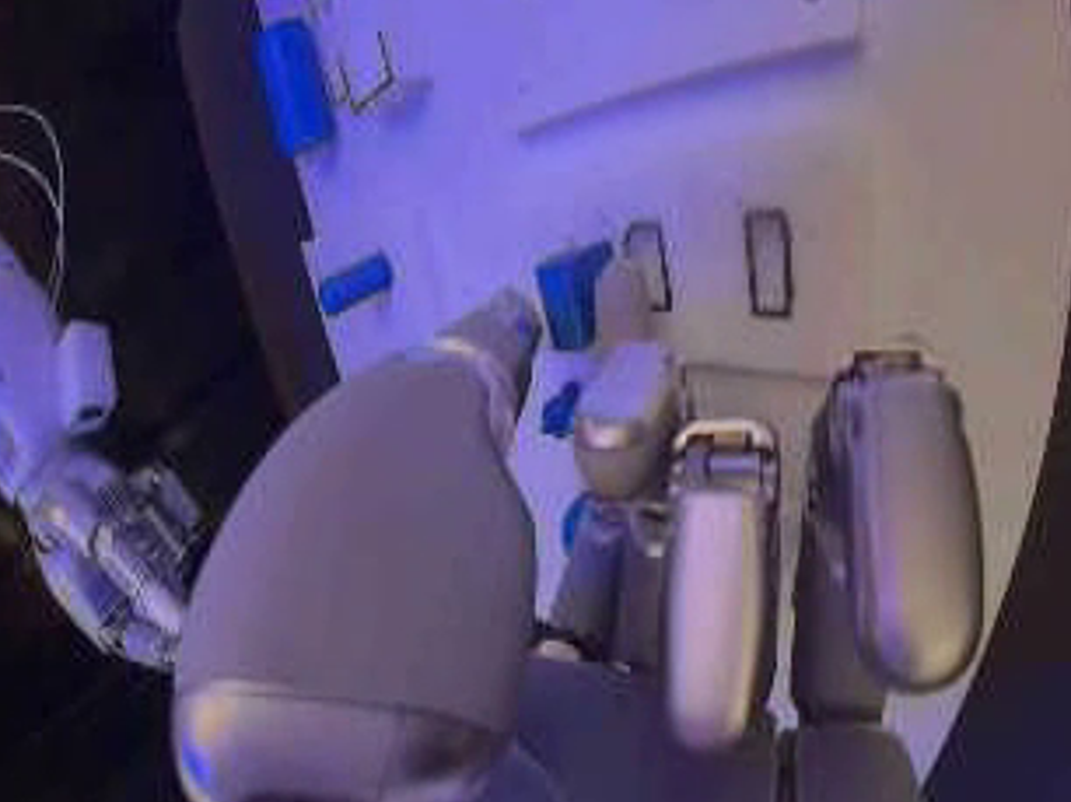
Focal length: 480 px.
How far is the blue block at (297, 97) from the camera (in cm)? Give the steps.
True size: about 5.8 cm
Edges: (278, 22), (310, 148)
Size in pixels = sqrt((310 - 278)^2 + (148 - 22)^2) = 130 px
Depth = focal length * true size / size in pixels = 480 * 5.8 / 130 = 21.4 cm
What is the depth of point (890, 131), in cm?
8.5
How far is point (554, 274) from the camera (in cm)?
13.2
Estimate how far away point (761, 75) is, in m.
0.100
